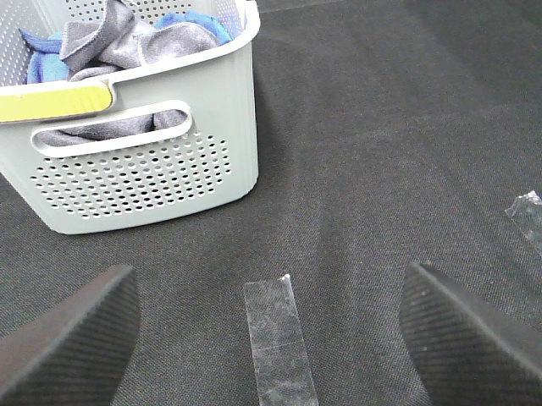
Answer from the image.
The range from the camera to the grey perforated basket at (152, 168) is 14.6 inches.
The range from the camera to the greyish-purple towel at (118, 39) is 17.7 inches.
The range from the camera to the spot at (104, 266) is 16.2 inches.
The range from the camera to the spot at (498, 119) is 20.5 inches.
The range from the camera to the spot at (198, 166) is 15.3 inches.
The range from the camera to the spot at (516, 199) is 17.4 inches.
